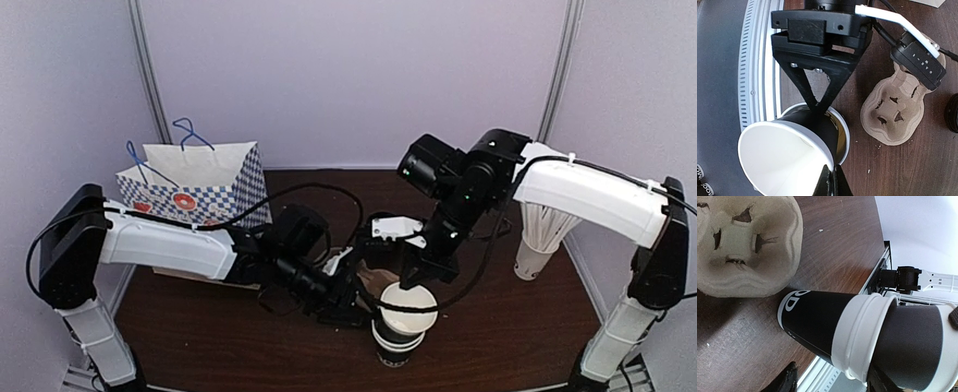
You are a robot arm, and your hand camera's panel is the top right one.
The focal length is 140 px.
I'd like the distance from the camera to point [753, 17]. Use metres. 0.295 m
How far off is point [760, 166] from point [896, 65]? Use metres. 0.237 m
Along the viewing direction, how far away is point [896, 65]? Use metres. 0.210 m
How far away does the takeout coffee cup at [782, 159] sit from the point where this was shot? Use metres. 0.133 m
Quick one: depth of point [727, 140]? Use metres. 0.309 m
